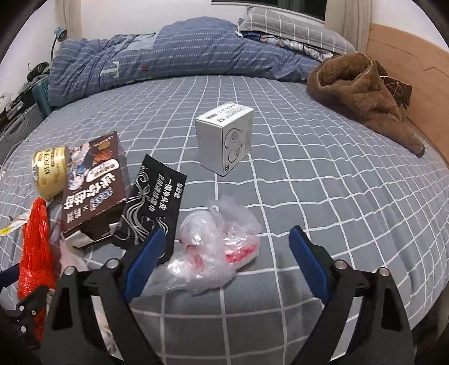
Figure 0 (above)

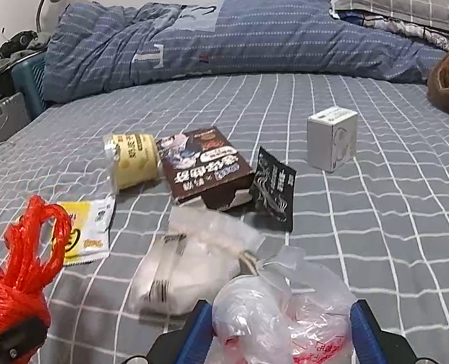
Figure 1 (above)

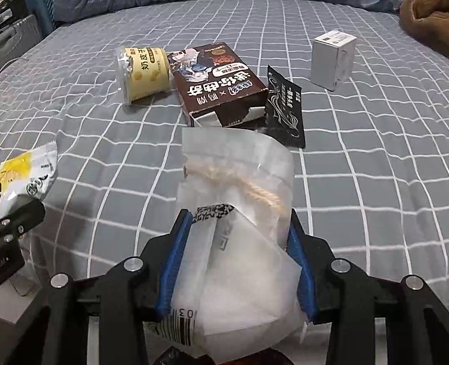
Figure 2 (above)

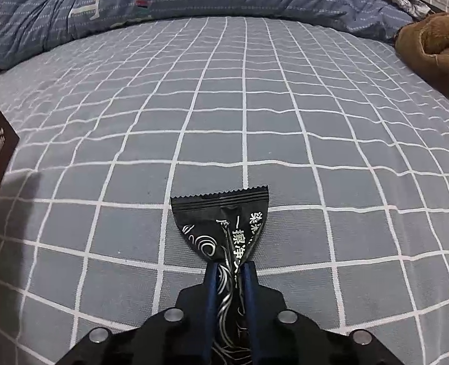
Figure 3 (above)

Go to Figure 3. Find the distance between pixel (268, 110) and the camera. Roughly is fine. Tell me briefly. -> 0.22 metres or so.
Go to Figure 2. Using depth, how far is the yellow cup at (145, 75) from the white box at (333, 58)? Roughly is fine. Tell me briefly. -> Roughly 0.25 metres in a straight line.
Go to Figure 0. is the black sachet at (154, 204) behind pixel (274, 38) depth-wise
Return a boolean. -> False
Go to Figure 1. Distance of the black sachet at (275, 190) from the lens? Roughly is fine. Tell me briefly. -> It's about 0.34 metres away.
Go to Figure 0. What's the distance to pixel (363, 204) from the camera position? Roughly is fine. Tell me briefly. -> Depth: 0.19 metres.
